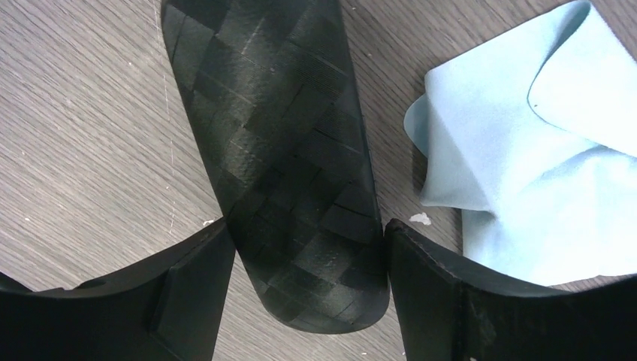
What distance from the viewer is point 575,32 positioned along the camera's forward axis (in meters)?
0.117

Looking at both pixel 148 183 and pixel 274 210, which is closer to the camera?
pixel 274 210

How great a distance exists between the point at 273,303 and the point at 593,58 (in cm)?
15.8

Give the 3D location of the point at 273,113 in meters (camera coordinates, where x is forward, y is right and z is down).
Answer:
(0.101, -0.013, -0.022)

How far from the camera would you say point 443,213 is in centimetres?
15.4

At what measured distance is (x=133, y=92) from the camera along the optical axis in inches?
5.52

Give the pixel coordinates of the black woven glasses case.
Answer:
(285, 151)

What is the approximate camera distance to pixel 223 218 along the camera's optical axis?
0.449 ft

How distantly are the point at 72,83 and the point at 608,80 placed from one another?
0.218 meters

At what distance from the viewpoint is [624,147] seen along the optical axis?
132mm

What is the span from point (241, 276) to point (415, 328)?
0.102m

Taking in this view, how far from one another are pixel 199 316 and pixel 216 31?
3.43 inches

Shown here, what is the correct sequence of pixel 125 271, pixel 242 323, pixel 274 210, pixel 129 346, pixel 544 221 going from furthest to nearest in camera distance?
pixel 242 323
pixel 544 221
pixel 274 210
pixel 125 271
pixel 129 346

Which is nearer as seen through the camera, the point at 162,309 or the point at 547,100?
the point at 162,309

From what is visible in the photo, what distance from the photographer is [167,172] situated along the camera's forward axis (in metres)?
0.155

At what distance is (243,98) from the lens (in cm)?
10.0

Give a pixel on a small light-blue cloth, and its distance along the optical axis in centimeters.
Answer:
(526,174), 13.3 centimeters

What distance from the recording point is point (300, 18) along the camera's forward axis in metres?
0.090

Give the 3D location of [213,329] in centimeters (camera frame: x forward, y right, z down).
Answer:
(11.8, -3.7, 5.3)
